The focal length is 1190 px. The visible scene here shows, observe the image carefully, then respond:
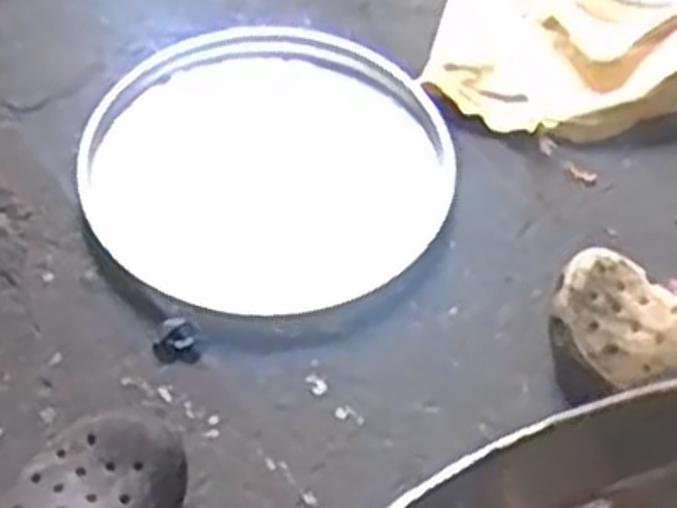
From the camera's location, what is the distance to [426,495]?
656mm

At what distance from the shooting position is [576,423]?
2.139 feet

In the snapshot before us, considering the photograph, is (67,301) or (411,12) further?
(411,12)

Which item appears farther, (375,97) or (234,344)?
(375,97)

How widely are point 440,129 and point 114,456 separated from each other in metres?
0.416

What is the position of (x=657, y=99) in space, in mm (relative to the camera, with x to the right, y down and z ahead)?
(276, -134, 1054)

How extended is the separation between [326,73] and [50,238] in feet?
0.916

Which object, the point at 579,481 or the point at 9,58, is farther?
the point at 9,58

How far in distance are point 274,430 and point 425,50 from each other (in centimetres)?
40.1

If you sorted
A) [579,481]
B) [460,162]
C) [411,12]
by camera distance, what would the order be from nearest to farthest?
[579,481] → [460,162] → [411,12]

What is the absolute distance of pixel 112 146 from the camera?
1.001 m

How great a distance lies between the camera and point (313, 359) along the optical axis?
2.958 ft

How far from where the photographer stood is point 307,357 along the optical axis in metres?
0.903

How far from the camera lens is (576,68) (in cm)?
107.9

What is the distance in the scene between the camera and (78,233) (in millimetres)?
967

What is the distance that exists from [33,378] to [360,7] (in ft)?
1.581

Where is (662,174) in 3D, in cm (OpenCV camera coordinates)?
(27.4, -6.7, 102.7)

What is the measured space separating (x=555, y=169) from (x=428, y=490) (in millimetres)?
446

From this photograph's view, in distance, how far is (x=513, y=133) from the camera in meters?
1.046

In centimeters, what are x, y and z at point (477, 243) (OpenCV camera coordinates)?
(11.3, -0.8, 97.3)

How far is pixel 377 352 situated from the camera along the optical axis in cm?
90.8

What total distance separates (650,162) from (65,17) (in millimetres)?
558

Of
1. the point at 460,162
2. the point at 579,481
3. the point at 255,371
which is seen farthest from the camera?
the point at 460,162
